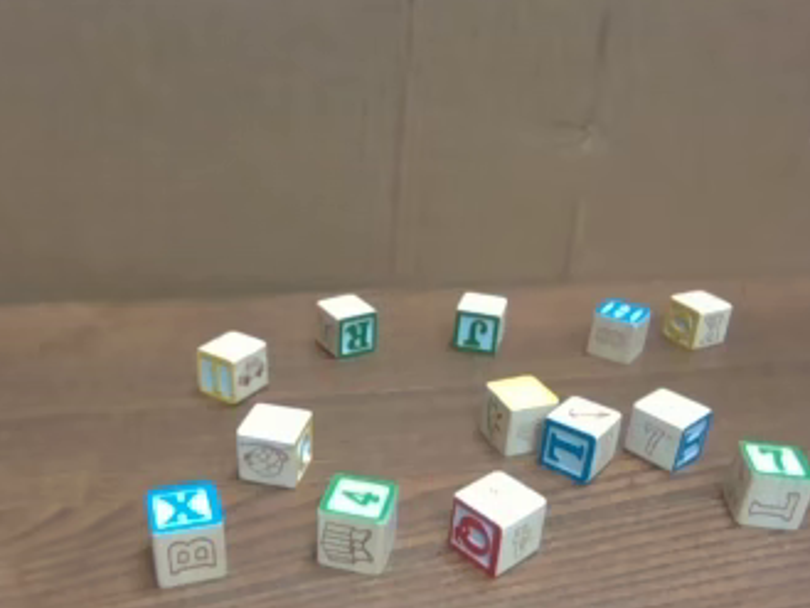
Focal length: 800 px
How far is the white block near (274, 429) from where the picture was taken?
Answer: Looks like 401 mm.
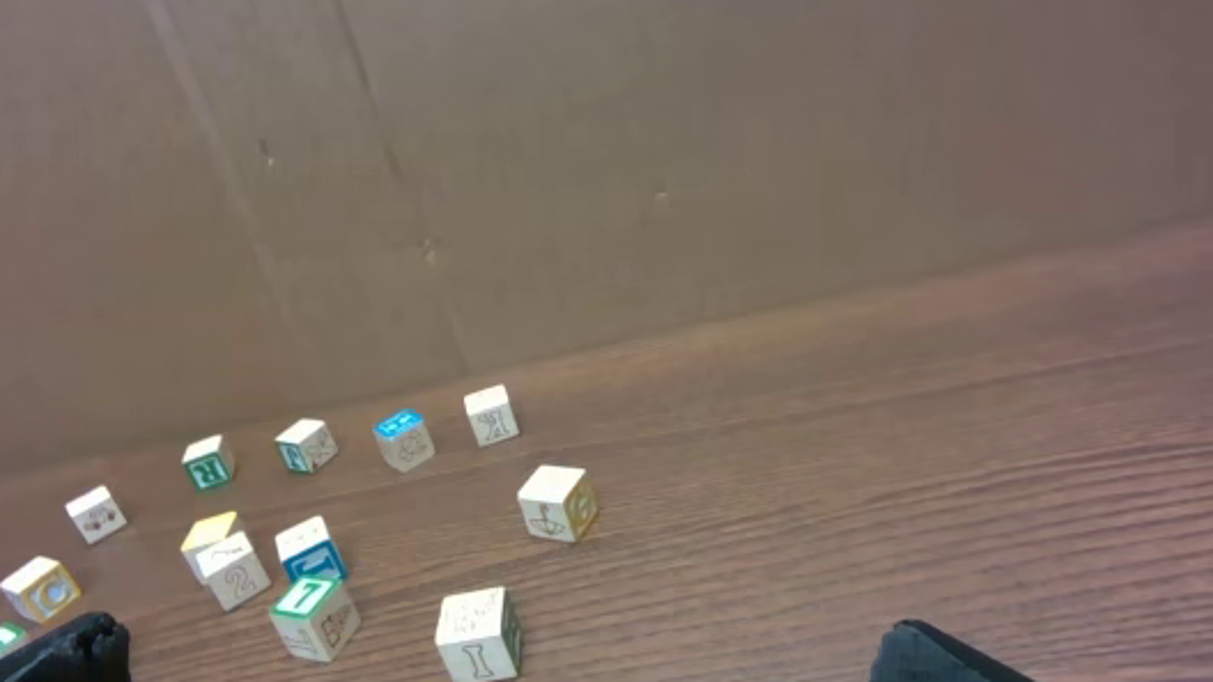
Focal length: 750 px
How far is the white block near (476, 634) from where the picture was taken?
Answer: Looks like 326 mm.
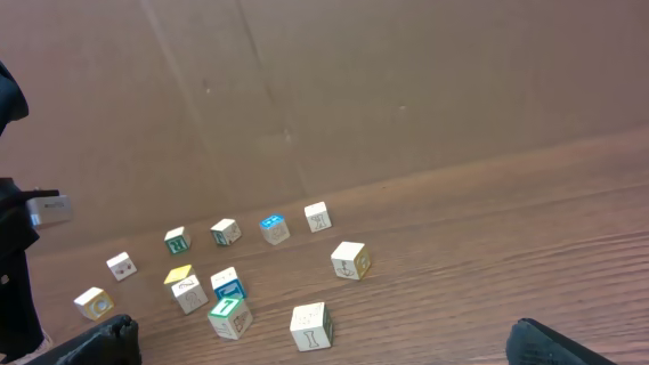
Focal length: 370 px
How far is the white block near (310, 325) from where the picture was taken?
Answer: Looks like 326 mm.
